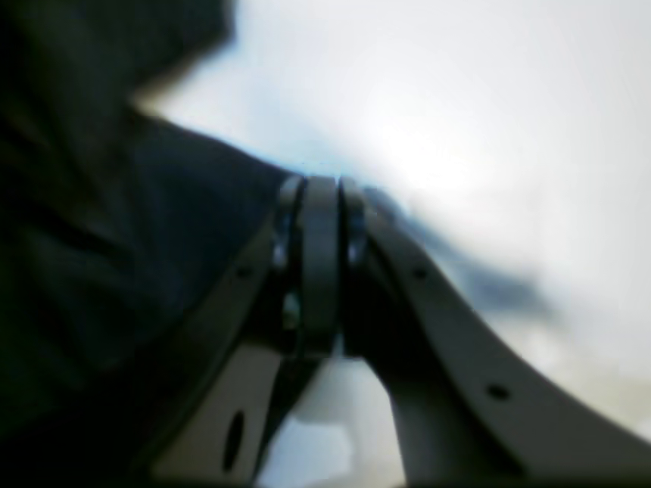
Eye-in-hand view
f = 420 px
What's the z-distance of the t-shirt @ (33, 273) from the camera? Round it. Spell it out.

fourteen centimetres

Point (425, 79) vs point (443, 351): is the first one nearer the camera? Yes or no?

no

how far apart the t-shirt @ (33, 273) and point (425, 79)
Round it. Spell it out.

fourteen centimetres

